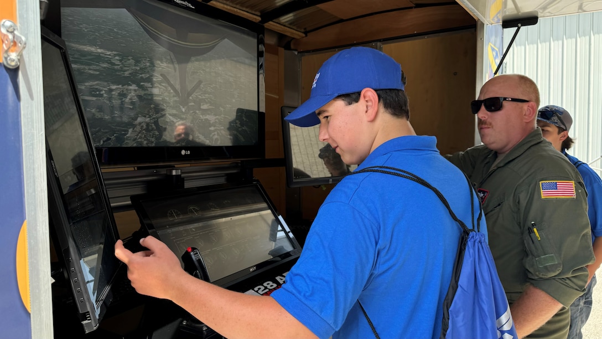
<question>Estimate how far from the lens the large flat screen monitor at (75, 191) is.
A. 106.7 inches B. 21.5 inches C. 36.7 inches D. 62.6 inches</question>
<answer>C</answer>
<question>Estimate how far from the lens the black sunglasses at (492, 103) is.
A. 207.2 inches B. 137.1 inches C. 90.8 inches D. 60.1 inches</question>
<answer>D</answer>
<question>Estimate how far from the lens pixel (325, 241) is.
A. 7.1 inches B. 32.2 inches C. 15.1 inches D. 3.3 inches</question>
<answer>B</answer>
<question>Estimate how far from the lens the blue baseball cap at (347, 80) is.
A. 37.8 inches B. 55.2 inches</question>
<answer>A</answer>
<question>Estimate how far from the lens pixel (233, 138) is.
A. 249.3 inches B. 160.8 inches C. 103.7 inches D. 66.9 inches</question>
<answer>D</answer>
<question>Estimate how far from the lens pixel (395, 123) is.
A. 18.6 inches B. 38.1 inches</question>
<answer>B</answer>
